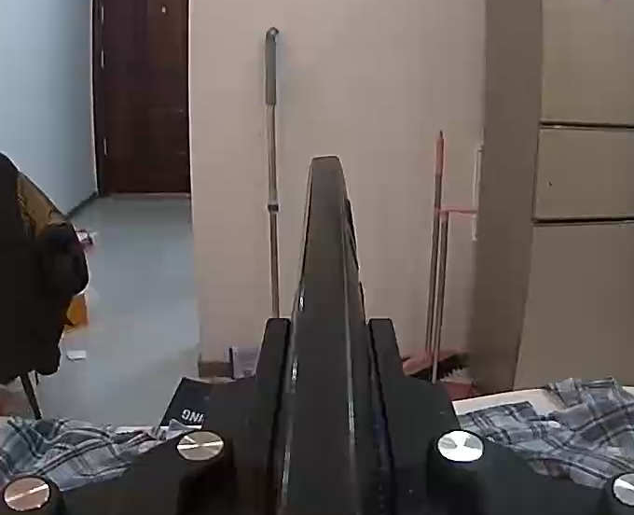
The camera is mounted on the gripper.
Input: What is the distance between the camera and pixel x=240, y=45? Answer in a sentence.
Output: The camera is separated from pixel x=240, y=45 by 65.6in.
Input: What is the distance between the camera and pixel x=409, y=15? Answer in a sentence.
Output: The camera is separated from pixel x=409, y=15 by 65.2in.
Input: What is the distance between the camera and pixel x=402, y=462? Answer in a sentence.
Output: The camera is separated from pixel x=402, y=462 by 3.2in.
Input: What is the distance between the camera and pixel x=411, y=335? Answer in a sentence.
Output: The camera is separated from pixel x=411, y=335 by 77.4in.
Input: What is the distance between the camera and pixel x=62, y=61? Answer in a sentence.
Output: The camera is separated from pixel x=62, y=61 by 138.2in.
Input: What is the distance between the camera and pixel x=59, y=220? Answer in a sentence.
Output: The camera is separated from pixel x=59, y=220 by 57.1in.
